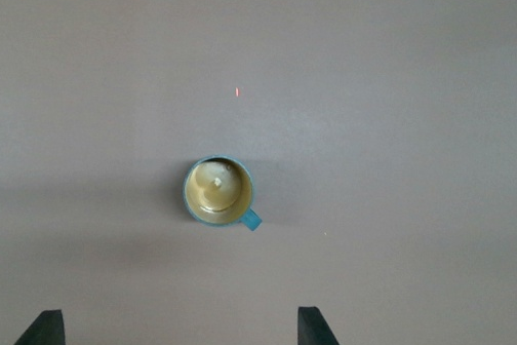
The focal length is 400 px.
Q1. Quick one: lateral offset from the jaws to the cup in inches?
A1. Right: 1.1 in.

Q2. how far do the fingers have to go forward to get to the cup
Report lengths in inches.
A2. Around 15.1 in.

